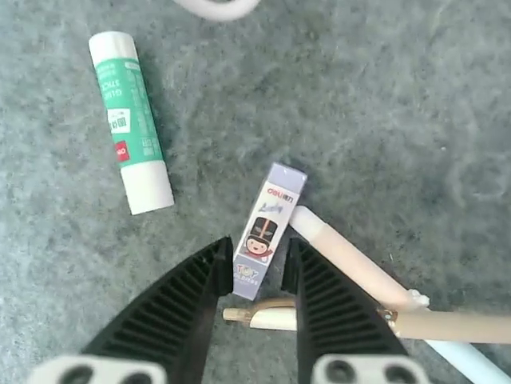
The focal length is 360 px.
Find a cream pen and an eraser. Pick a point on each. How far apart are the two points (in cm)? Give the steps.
Cream pen: at (343, 255), depth: about 15.7 cm
Eraser: at (270, 210), depth: about 15.2 cm
Gap across the image: about 3.8 cm
Depth gap = 15.7 - 15.2 = 0.5 cm
Total distance = sqrt(gap across the image^2 + depth gap^2) = sqrt(3.8^2 + 0.5^2) = 3.8 cm
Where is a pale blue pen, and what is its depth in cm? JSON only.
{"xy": [467, 362], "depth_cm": 15.5}
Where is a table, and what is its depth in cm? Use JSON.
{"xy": [416, 120], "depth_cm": 15.8}
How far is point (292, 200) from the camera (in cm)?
15.2
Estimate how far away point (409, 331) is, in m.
0.151
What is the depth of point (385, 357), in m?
0.080
